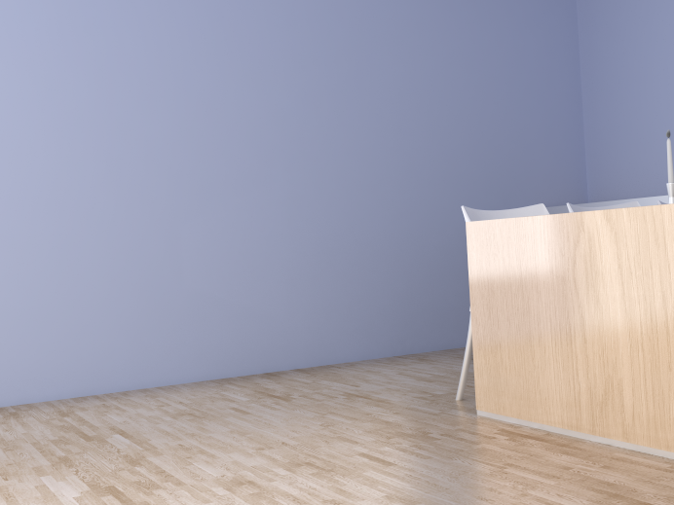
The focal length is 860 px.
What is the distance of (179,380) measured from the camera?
4.43m

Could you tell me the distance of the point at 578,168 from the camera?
578 centimetres

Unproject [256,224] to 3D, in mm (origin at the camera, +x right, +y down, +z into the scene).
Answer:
(-432, -152, 4654)

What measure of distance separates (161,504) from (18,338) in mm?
2072

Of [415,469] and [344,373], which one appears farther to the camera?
[344,373]

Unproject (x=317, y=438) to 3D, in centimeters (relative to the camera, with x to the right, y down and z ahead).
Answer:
(-7, 64, 297)

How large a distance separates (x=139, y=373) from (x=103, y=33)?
5.57ft

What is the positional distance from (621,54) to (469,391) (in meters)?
2.87

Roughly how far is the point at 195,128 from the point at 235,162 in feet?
0.90

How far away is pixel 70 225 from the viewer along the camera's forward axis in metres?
4.19

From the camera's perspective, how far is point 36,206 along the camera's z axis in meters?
4.11

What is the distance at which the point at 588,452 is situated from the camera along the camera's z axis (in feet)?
8.37

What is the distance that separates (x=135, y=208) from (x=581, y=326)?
96.7 inches

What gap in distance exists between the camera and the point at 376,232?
5.01 meters

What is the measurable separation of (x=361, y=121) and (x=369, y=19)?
1.98 feet

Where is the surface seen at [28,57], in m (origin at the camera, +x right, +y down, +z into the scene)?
(-1.46, -0.92, 4.11)

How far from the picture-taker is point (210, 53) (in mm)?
4548

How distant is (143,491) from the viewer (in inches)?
95.1

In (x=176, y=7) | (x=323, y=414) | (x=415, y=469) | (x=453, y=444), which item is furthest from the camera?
(x=176, y=7)

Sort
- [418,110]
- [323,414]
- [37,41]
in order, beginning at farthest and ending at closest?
1. [418,110]
2. [37,41]
3. [323,414]

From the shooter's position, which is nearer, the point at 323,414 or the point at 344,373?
the point at 323,414

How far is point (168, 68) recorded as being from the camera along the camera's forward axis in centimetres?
444

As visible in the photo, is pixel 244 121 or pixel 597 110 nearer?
pixel 244 121
